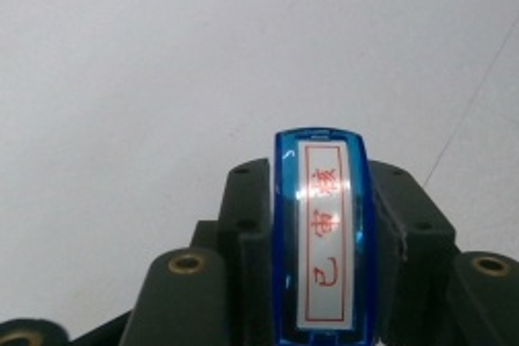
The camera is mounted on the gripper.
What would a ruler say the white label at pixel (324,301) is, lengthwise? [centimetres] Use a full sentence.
In the real world, the longest dimension of the white label at pixel (324,301) is about 4.3 centimeters.

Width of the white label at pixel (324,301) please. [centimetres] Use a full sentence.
The width across the white label at pixel (324,301) works out to 1.1 centimeters.

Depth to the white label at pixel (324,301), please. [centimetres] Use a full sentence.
The camera sees the white label at pixel (324,301) at a depth of 9.7 centimeters.

